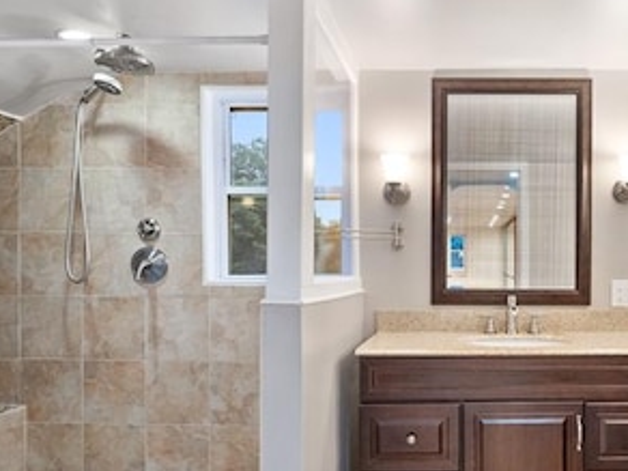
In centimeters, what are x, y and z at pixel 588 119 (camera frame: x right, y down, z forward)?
(131, -57, 265)

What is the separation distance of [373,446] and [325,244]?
0.82 meters

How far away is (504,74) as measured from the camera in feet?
9.10

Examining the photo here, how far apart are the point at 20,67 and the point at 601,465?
2993 mm

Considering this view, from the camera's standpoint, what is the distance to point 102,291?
10.8 ft

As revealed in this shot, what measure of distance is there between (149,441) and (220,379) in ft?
1.58

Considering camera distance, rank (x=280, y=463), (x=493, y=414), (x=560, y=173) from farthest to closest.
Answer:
1. (x=560, y=173)
2. (x=493, y=414)
3. (x=280, y=463)

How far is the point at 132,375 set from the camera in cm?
322

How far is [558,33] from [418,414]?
1648mm

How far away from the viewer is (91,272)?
3.30m

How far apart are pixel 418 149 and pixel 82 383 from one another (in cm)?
205

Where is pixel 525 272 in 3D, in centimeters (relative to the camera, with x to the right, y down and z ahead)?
(102, 17, 268)

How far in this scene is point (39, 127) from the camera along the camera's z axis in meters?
3.40

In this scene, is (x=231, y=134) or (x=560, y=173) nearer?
(x=560, y=173)

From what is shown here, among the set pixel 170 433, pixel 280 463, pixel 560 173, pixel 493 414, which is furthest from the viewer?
pixel 170 433

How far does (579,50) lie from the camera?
97.7 inches

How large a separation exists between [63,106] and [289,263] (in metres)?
2.02

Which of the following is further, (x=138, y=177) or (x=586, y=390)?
(x=138, y=177)

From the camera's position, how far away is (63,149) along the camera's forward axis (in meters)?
3.36

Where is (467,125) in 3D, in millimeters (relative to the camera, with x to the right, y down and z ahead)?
(753, -530, 2799)

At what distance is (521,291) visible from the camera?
8.77 ft

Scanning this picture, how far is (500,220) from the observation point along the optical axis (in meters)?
2.72

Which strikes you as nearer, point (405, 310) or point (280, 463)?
point (280, 463)
